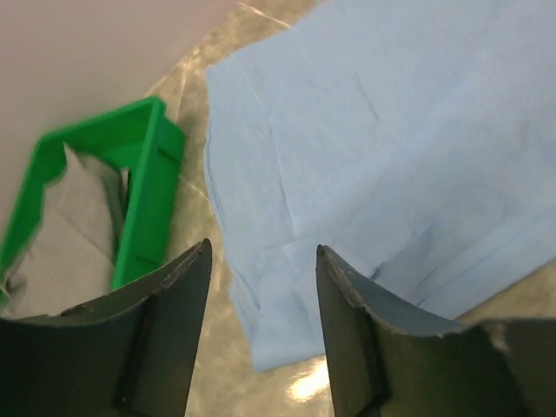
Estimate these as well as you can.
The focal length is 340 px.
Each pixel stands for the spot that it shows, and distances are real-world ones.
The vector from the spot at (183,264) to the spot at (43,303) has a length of 32.5 cm.
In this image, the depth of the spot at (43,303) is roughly 34.9 cm.
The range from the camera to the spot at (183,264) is 11.4 cm.
